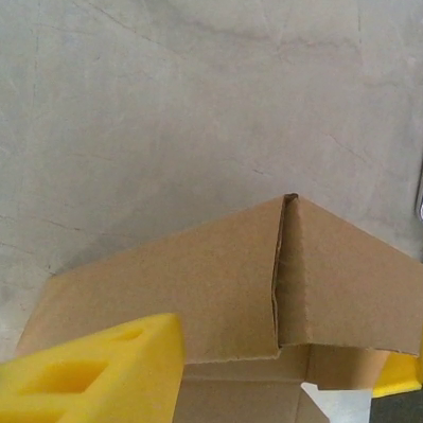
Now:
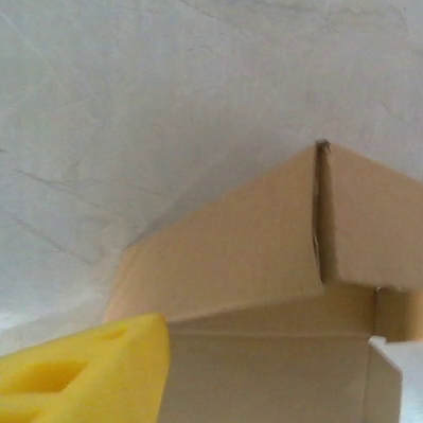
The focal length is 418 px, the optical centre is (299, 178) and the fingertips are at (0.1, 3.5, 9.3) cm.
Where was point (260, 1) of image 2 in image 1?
[206, 27]
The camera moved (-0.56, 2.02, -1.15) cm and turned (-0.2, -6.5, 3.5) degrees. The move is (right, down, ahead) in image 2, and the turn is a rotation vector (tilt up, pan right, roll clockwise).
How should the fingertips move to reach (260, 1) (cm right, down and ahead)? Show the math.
Match in image 1: (206, 27)
Lens distortion: small
Corrected for the turn = (206, 27) rotated by (0.2, 6.5, -3.5) degrees = (246, 33)
Disparity in y = 33 - 1 = 32 px
Pixels from centre = 33 - 178 = -145 px
Depth = (focal length * move down - pixels from centre * move ahead) / disparity = (418 * 2.02 - (-145) * (-1.15)) / 32 = (844.36 - 166.75) / 32 = 677.61 / 32 = 21.2 cm
Right of the camera = (x - centre x) * depth / focal length = (260 - 299) * 21.2 / 418 = -2.0 cm
Down from the camera = (y - centre y) * depth / focal length = (1 - 178) * 21.2 / 418 = -9.0 cm
Offset = (right, down, depth) - fingertips = (-2.0, -9.0, 21.2) - (0.1, 3.5, 9.3) = (-2.1, -12.5, 11.9) cm
Between the fingers? no
